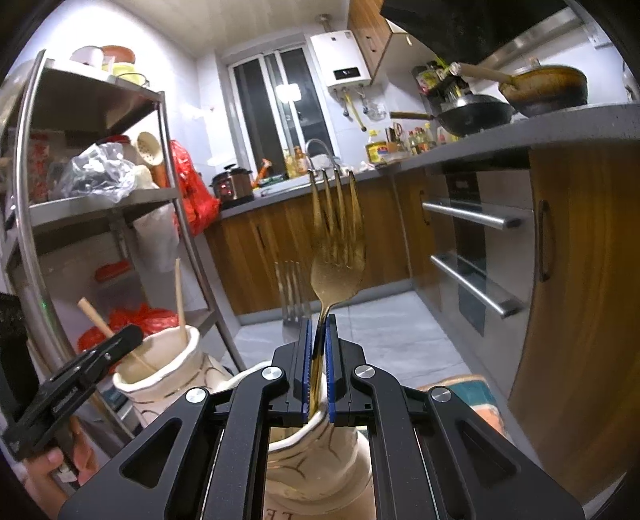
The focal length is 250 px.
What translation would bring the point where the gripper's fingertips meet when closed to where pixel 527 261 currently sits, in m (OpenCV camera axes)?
(0.421, -0.043, 0.241)

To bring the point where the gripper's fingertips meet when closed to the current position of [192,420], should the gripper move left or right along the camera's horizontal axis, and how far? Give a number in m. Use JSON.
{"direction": "left", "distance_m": 0.036}

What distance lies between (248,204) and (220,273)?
1.622 feet

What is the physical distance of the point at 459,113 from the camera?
0.695 metres

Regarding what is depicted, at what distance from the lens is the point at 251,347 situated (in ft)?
4.514

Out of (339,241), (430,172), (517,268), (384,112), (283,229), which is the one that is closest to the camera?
(339,241)

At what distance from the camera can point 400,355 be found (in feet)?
3.312

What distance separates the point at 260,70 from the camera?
1717 mm

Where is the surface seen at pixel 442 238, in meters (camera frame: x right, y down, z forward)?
(0.458, -0.098, 0.845)

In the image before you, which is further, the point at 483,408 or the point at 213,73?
the point at 213,73

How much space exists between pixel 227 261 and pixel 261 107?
4.673ft

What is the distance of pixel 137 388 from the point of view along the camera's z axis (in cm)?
10.4

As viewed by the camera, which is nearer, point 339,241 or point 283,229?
point 339,241

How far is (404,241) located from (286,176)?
3.641 ft

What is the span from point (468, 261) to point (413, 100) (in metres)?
1.420

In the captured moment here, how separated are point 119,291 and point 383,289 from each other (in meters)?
1.396

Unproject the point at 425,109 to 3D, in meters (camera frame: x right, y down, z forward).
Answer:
(0.766, -1.131, 1.429)

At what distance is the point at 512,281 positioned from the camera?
43.9 cm

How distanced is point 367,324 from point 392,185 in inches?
31.61

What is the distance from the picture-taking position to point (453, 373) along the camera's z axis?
2.596 ft

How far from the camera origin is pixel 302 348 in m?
0.094

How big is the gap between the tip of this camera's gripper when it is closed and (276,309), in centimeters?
151.7

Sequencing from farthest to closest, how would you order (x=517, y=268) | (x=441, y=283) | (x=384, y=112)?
(x=384, y=112) > (x=441, y=283) > (x=517, y=268)

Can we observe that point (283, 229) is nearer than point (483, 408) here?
No

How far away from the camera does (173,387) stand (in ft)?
0.389

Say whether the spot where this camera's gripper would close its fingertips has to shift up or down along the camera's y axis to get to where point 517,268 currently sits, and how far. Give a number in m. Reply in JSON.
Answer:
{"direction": "up", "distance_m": 0.027}

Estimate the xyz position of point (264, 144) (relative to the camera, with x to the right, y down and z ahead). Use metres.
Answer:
(-0.491, -1.046, 1.933)
